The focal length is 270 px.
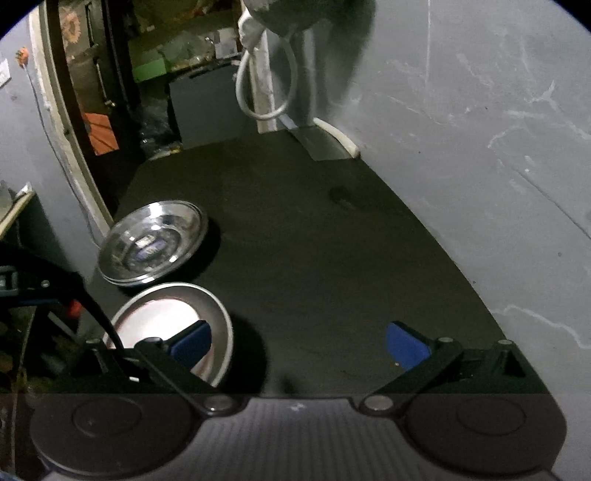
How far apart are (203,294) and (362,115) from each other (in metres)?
0.412

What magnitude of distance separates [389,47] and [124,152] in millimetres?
1698

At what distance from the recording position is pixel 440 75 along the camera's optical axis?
8.95 inches

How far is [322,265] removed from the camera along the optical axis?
1.020 ft

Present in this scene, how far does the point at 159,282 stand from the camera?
30.3cm

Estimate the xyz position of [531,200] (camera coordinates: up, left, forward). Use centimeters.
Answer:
(4.6, -19.8, 16.8)

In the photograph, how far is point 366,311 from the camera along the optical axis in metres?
0.263

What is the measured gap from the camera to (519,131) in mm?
158

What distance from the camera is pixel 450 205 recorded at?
0.287 metres

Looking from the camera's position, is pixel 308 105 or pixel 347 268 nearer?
pixel 347 268

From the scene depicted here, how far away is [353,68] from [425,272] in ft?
1.247

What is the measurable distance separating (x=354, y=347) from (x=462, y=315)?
0.123 metres

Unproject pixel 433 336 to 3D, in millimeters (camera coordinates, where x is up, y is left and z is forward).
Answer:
(-79, -130, 235)

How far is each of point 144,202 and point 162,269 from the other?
0.241 m

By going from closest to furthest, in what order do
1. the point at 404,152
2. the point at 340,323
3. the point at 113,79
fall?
the point at 340,323
the point at 404,152
the point at 113,79

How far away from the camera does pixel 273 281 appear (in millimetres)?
299

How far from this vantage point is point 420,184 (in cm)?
33.9

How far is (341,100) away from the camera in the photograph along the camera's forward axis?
19.88 inches

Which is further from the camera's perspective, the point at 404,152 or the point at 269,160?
the point at 269,160

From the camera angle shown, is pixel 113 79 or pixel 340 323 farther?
pixel 113 79

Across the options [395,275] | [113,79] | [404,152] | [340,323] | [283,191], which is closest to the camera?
[340,323]

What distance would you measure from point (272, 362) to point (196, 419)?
19.6cm

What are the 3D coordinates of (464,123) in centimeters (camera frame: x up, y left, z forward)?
(13.5, -17.0, 22.4)
